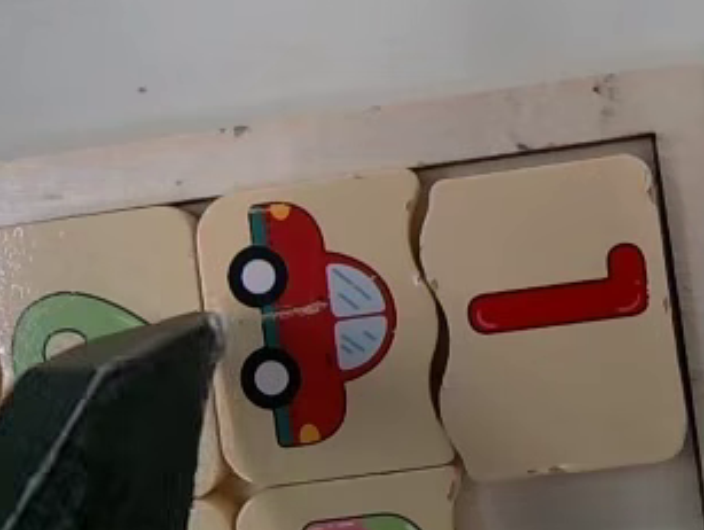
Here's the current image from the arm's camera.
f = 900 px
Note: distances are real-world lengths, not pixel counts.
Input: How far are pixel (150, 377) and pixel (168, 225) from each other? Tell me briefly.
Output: My estimate is 3.4 cm.
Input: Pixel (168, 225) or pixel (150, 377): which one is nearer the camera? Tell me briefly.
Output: Pixel (150, 377), I think.
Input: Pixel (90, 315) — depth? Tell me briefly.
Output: 11.3 cm or so.
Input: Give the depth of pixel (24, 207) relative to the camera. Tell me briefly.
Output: It's 11.8 cm away.
